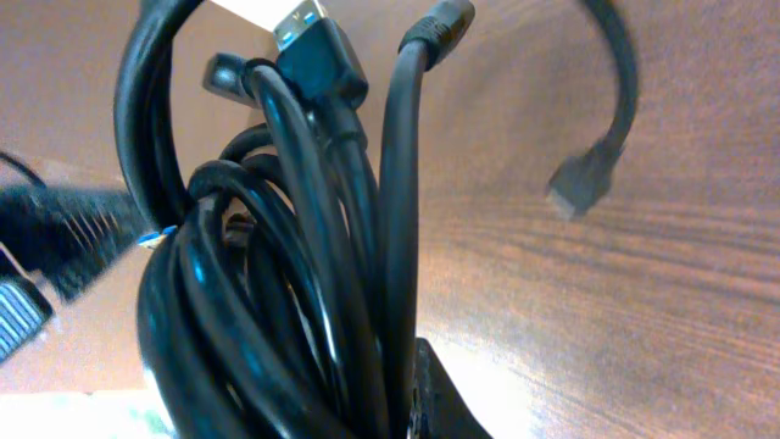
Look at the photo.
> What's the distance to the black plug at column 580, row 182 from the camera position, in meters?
0.226 meters.
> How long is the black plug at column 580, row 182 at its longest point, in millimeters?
43 millimeters.
